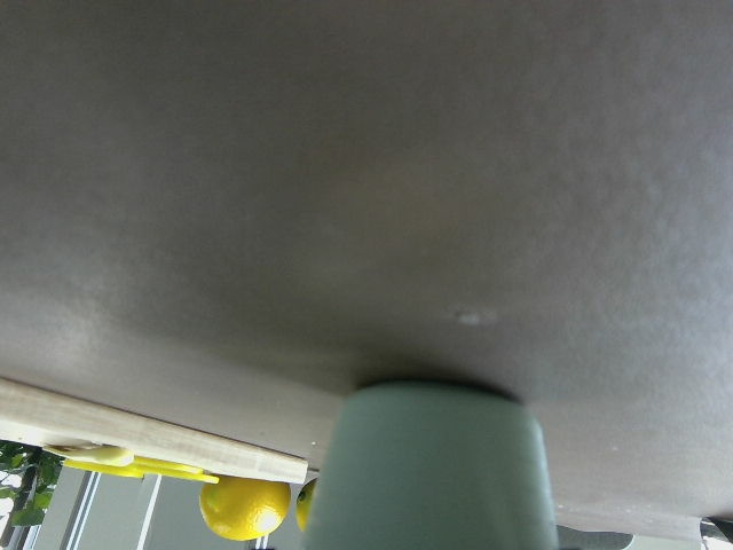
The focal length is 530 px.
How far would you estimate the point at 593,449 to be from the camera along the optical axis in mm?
189

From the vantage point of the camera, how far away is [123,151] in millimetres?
62

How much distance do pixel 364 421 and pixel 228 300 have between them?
5.5cm

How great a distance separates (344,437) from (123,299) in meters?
0.066

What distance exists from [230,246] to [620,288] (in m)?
0.057

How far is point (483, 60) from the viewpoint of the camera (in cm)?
4.2

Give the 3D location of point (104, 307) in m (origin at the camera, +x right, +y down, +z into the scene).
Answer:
(-0.059, 0.008, 0.120)

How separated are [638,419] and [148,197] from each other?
132 mm

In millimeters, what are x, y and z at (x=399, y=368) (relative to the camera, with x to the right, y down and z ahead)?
(8, 23, 129)

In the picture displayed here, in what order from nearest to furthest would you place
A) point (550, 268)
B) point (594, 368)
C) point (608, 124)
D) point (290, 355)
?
point (608, 124)
point (550, 268)
point (594, 368)
point (290, 355)

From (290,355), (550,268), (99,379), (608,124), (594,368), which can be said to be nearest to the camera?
(608,124)

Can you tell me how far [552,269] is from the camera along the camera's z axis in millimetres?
72

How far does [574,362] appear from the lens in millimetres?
105

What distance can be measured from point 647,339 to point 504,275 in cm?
3.3

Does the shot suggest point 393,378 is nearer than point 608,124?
No

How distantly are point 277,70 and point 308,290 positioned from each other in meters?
0.050

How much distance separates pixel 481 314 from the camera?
0.090 meters

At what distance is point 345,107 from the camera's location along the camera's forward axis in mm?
49

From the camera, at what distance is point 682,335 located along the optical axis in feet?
0.282

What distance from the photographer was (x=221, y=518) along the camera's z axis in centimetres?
42.4

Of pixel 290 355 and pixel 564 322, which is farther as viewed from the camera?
pixel 290 355

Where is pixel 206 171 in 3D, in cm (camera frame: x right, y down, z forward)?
(-1.9, -1.2, 6.3)
